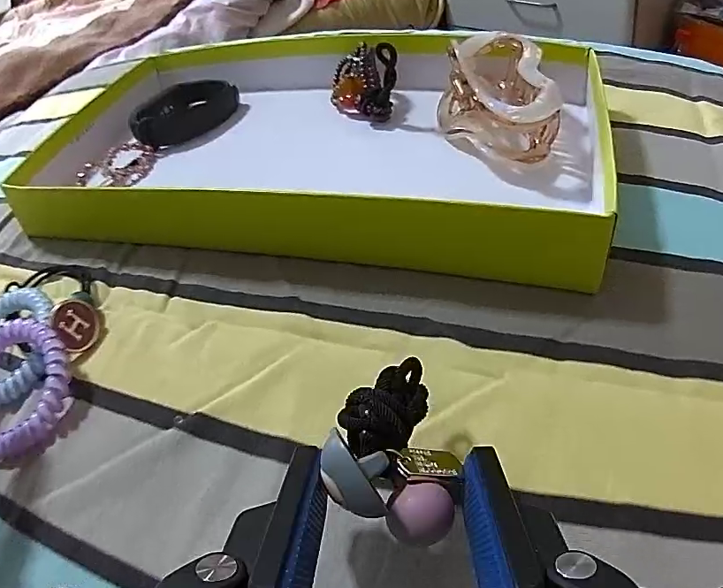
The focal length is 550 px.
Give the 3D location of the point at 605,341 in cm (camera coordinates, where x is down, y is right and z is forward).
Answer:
(1.4, 7.7, 15.9)

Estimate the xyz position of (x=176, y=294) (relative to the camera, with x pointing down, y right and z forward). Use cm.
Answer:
(0.0, -7.1, 20.2)

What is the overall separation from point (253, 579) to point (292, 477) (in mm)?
31

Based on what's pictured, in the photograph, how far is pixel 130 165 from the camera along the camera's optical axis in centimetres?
27.3

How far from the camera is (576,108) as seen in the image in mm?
262

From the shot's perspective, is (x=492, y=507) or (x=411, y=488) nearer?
(x=492, y=507)

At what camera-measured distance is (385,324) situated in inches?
6.97

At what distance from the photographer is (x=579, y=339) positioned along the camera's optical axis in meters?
0.161

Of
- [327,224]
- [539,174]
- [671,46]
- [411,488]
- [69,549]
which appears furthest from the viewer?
[671,46]

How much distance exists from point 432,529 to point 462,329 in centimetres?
7.7

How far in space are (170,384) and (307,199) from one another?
7.7 cm

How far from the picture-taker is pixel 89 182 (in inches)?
10.84

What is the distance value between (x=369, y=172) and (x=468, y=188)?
0.045 meters

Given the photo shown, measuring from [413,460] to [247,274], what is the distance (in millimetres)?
111

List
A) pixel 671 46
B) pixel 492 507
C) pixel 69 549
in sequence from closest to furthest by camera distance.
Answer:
pixel 492 507, pixel 69 549, pixel 671 46

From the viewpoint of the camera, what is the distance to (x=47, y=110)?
39.7 centimetres

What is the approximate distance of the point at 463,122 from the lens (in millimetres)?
230

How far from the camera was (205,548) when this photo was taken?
131 mm

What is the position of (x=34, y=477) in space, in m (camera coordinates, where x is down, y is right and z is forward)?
(0.060, -0.111, 0.151)

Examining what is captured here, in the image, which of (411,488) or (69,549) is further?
(69,549)

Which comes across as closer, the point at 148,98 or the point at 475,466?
the point at 475,466

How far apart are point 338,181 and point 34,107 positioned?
1.200ft

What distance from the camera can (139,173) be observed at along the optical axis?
10.56 inches
